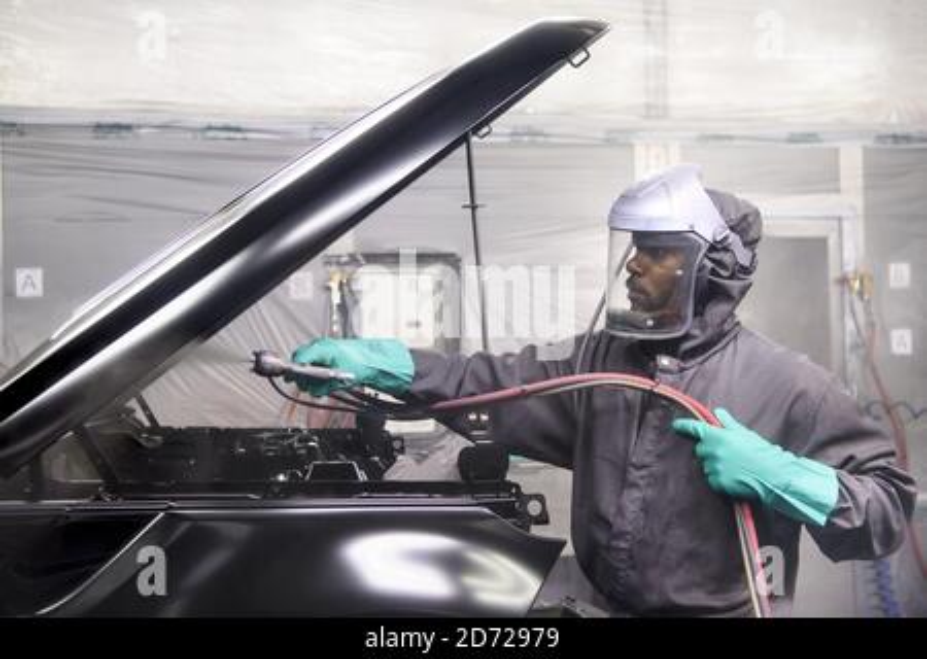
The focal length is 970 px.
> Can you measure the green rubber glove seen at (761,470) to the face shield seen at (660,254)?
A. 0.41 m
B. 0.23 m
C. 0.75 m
A
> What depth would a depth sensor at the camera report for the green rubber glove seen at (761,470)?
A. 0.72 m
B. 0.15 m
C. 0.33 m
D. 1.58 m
D
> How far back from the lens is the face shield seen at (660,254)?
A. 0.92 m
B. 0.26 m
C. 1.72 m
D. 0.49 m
C
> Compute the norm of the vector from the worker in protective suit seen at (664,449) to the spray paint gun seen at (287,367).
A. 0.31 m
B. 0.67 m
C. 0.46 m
B
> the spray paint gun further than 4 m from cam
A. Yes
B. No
B
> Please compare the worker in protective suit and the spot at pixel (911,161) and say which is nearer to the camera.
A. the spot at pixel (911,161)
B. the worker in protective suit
B
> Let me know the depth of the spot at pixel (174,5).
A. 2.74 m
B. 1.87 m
B
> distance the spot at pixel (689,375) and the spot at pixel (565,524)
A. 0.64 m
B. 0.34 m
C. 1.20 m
B
